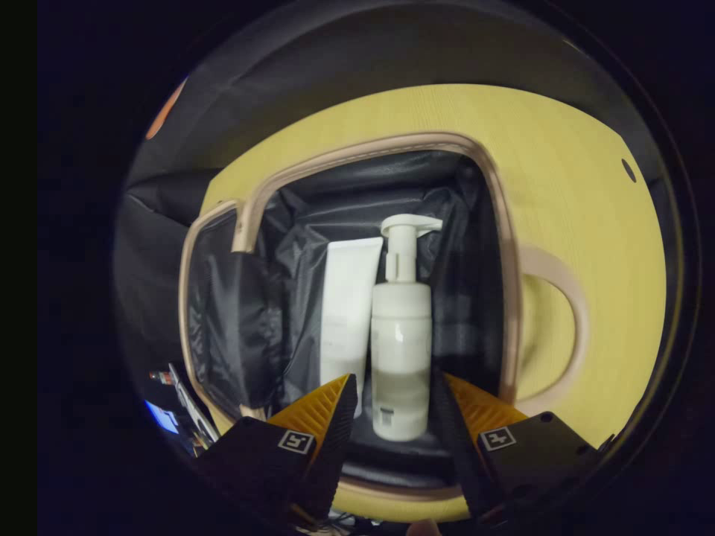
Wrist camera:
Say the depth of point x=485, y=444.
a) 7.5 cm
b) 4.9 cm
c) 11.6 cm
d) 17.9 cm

b

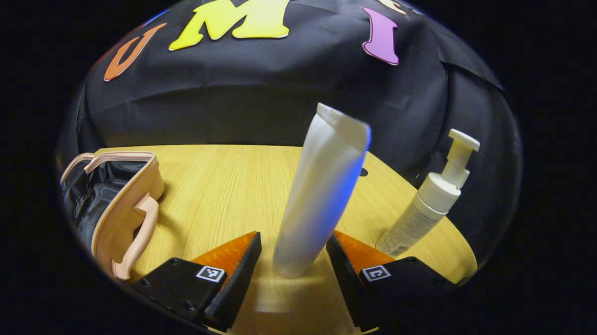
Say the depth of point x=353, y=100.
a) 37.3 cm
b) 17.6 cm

a

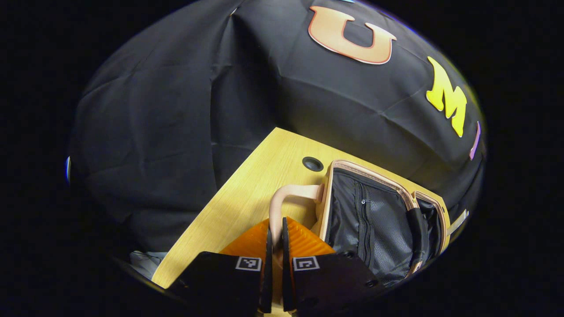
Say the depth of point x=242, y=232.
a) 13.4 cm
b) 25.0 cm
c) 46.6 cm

a

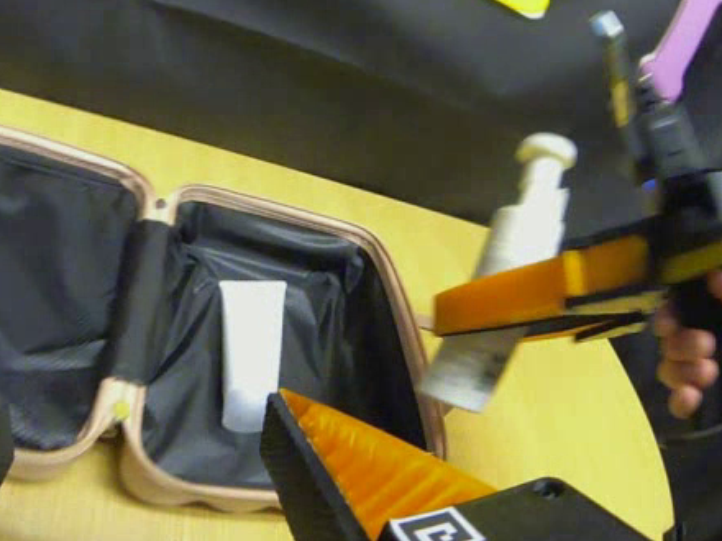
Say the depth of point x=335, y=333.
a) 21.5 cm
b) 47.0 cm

b

